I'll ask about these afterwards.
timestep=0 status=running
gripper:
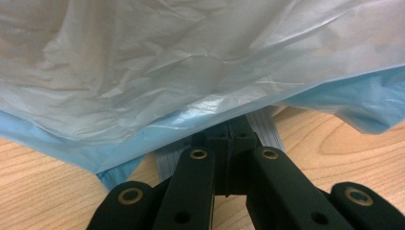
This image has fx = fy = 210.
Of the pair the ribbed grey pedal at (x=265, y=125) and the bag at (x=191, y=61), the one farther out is the ribbed grey pedal.
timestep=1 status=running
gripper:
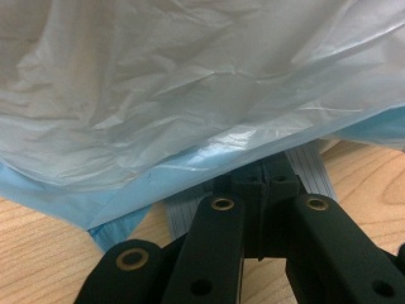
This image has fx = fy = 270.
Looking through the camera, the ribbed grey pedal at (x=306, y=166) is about 9.8 cm away.
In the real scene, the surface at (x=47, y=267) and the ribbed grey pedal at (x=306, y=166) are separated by 11.1 cm, point to point.
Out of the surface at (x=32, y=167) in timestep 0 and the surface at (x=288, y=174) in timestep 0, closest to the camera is the surface at (x=288, y=174) in timestep 0.
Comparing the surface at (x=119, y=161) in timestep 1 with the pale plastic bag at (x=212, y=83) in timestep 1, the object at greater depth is the surface at (x=119, y=161) in timestep 1.
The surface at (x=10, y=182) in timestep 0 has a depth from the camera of 11.6 cm.
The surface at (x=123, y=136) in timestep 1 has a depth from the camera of 6.7 cm.
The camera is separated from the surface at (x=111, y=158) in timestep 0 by 7.1 cm.
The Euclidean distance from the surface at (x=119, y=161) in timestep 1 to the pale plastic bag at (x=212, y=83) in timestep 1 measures 3.7 cm.
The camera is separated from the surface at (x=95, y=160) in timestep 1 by 7.6 cm.
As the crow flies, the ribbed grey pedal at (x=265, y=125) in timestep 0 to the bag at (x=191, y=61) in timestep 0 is 6.1 cm.
